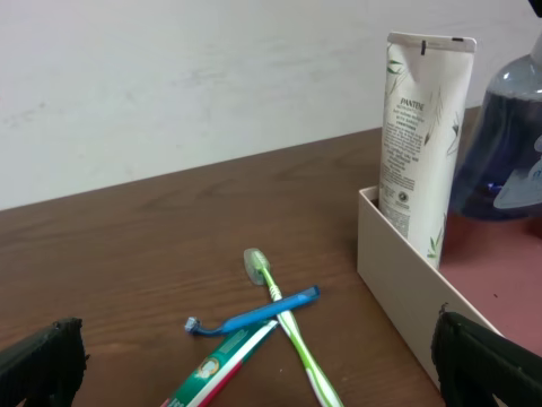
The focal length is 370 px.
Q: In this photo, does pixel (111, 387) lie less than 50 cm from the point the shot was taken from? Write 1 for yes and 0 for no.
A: 1
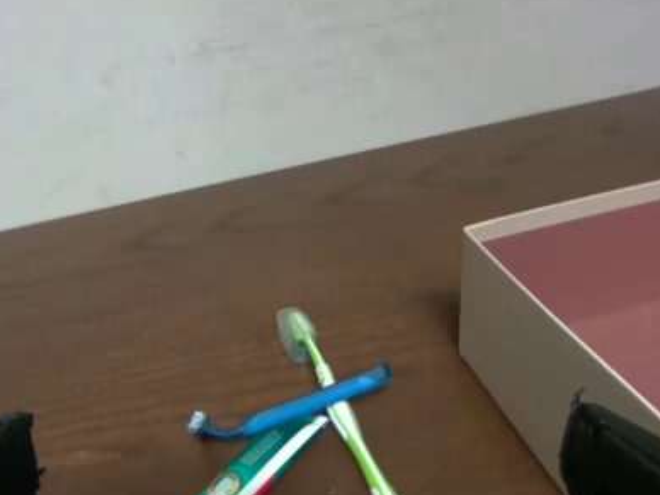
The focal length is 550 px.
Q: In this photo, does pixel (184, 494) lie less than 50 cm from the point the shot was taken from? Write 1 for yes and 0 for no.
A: 1
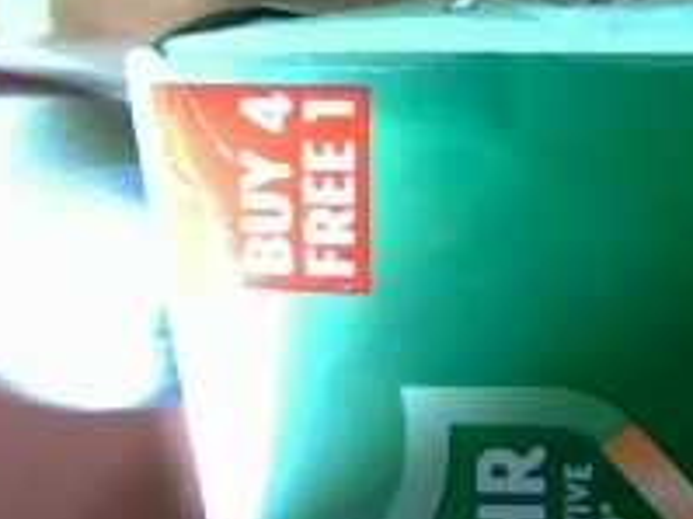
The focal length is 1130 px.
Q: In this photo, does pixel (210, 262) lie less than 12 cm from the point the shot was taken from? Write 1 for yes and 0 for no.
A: 1
